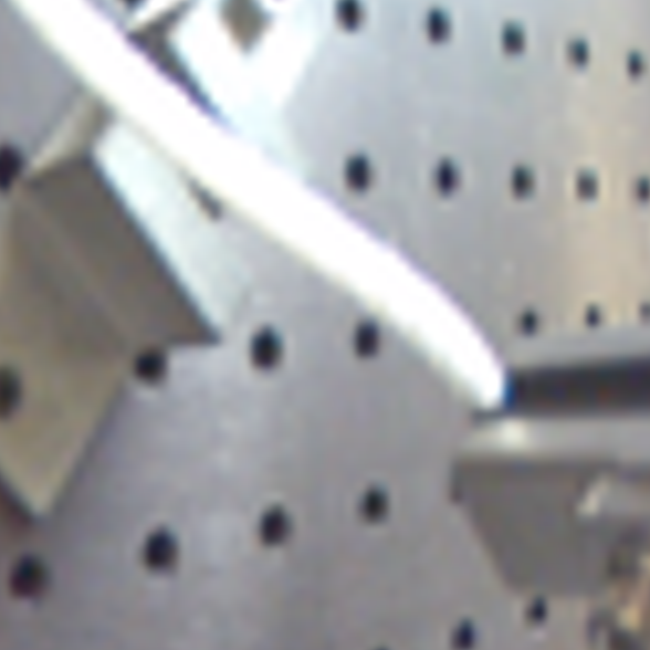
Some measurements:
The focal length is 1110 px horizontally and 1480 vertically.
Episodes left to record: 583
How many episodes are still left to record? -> 583 episodes
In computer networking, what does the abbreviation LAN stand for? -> Local area network
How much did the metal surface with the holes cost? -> The photo can't tell me what it cost.
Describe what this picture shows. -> A blurry close-up shows a thick, bright white strand running diagonally over a grey metal surface dotted with rows of dark holes, with angular metal pieces at the left and lower right.
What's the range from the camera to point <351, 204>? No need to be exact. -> 21 cm
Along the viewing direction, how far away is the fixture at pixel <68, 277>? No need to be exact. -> 17 cm
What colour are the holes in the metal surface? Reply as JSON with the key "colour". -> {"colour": "black"}
